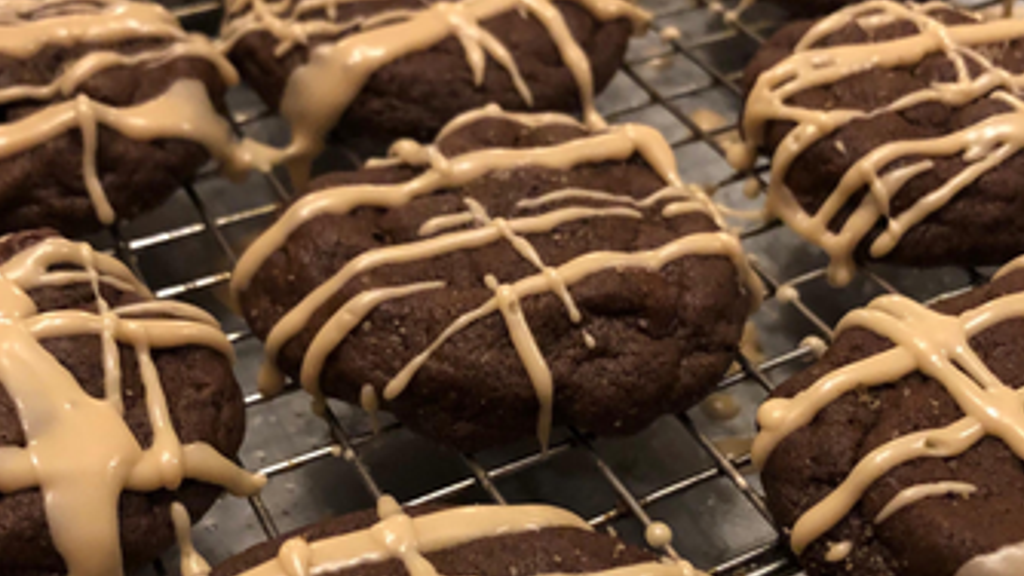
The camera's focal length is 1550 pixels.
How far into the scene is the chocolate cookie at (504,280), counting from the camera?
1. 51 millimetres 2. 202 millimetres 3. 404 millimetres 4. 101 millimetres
2
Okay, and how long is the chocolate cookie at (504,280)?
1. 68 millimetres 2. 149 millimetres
1
